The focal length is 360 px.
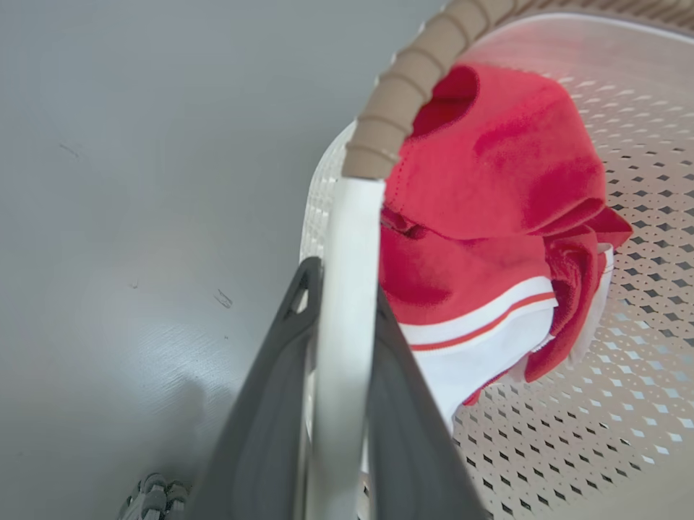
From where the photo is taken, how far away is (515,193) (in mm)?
134

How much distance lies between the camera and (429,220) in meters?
0.12

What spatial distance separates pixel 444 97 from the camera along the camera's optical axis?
11.5 cm

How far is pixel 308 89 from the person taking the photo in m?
0.31

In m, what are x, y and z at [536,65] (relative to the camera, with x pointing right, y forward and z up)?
(0.067, 0.126, 0.070)

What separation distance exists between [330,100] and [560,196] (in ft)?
0.78

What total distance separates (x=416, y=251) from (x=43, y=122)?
333 mm

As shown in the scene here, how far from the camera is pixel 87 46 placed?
266 millimetres

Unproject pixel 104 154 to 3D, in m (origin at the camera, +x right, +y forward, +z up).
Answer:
(-0.208, 0.285, 0.091)

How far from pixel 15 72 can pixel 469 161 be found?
361 millimetres

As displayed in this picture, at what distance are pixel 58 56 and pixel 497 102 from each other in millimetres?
342

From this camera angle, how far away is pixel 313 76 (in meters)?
0.31

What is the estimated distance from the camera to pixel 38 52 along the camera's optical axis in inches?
10.18

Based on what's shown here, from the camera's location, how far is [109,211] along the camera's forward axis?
0.970 ft

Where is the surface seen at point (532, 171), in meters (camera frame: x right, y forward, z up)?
(0.067, 0.132, 0.032)

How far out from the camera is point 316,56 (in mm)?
303

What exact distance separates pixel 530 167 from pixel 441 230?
0.04 metres
